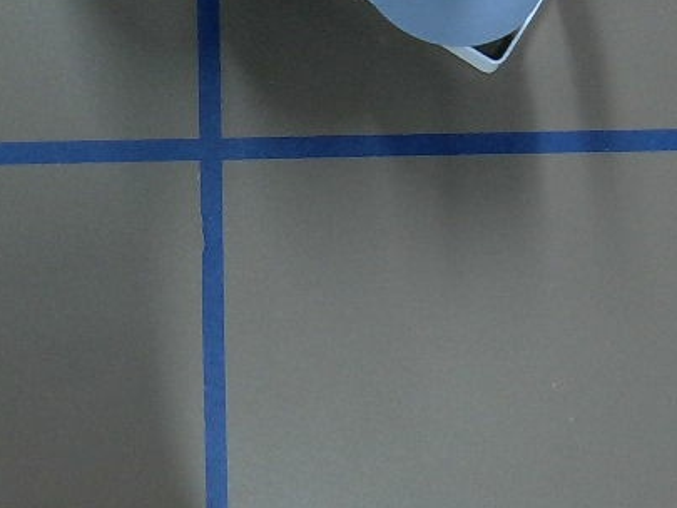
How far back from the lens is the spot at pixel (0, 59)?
Around 353 mm.
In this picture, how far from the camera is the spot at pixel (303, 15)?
About 361 mm from the camera.
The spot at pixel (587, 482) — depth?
I'd estimate 359 mm.
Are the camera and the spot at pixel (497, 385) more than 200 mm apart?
Yes.
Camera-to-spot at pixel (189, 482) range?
The camera is 350 mm from the spot at pixel (189, 482).
